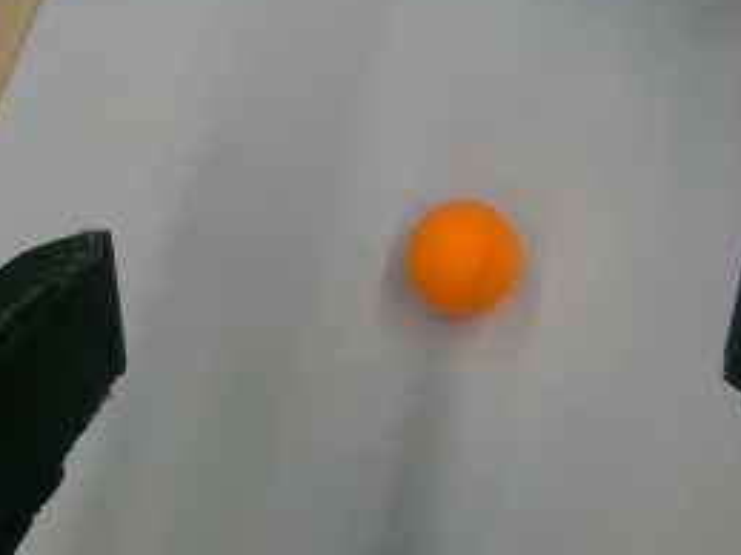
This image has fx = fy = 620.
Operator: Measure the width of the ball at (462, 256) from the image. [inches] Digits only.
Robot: 1.6
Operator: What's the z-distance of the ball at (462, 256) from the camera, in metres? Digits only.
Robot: 0.203
